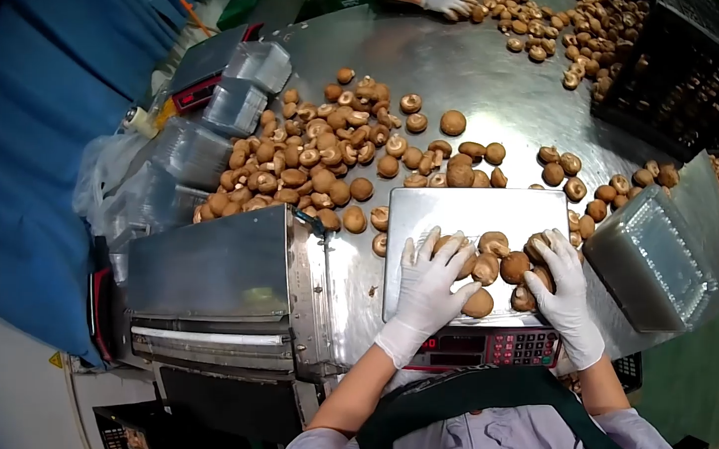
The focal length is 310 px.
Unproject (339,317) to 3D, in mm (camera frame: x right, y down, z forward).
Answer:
(-42, 181, 581)

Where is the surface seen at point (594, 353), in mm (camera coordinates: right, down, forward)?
(307, 175, 292)

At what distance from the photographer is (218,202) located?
2.022 feet

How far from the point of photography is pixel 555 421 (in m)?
0.197

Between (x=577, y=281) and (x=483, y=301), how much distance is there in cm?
13.4

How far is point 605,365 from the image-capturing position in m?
0.284

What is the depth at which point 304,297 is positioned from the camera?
491 millimetres

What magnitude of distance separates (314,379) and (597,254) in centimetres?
54.3

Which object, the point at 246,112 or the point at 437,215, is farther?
the point at 246,112

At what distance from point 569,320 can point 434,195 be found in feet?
0.940

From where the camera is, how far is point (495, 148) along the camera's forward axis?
1.789 ft

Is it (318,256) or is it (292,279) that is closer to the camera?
(292,279)

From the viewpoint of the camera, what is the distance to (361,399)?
342 millimetres

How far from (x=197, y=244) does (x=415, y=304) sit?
0.408 metres

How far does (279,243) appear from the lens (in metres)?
0.477

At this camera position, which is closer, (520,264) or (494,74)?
(520,264)

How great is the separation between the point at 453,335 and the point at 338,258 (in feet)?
0.926

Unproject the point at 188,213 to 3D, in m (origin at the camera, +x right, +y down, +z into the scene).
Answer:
(-0.420, -0.027, 0.661)

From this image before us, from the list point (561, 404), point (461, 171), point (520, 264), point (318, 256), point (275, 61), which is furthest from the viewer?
point (275, 61)

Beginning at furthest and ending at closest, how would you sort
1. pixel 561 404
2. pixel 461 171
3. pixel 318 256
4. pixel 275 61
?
1. pixel 275 61
2. pixel 318 256
3. pixel 461 171
4. pixel 561 404

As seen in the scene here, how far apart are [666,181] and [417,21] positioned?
778 mm

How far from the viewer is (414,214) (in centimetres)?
48.6

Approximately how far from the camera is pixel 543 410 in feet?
0.701
